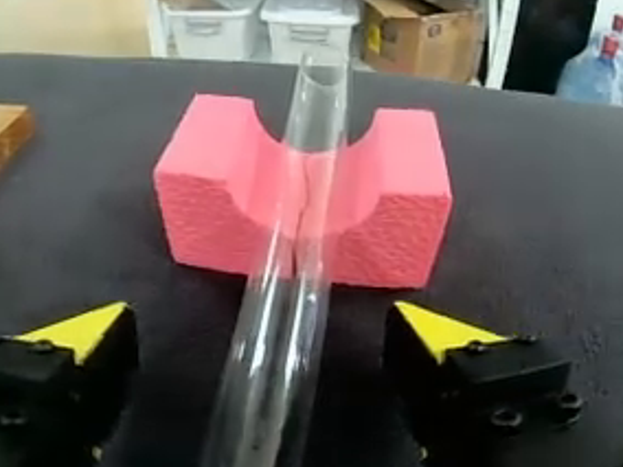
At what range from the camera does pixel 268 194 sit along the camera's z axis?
5.31 inches

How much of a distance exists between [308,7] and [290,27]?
0.10 meters

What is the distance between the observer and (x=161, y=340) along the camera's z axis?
4.95 inches

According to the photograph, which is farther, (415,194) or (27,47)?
(27,47)

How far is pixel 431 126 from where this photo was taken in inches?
5.38

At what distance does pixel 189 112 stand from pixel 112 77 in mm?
132

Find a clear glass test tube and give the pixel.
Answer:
(288, 270)

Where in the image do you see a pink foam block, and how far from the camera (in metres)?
(380, 207), 0.120 metres

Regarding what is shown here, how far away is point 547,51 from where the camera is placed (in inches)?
54.50

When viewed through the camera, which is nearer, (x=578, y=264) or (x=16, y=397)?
(x=16, y=397)

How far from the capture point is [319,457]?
102 millimetres

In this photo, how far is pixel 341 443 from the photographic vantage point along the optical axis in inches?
4.23

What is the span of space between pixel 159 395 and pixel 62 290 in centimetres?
5.1

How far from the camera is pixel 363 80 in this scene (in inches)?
9.46

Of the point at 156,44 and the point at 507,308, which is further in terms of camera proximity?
the point at 156,44

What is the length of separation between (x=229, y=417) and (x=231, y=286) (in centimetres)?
5.2

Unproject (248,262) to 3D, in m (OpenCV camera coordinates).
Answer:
(-0.019, 0.009, 0.139)

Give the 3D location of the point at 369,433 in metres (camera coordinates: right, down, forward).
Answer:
(0.015, 0.051, 0.110)

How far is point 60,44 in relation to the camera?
2063 millimetres
